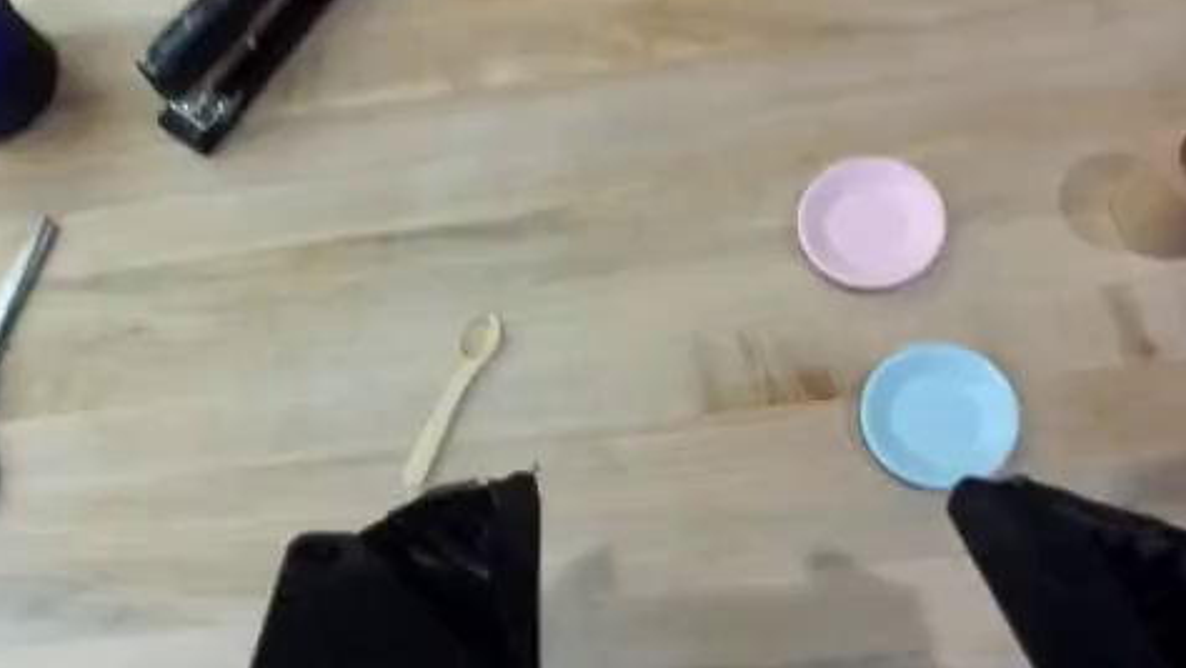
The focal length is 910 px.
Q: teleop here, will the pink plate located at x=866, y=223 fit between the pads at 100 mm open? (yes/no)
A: Yes
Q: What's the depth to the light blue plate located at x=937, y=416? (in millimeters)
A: 484
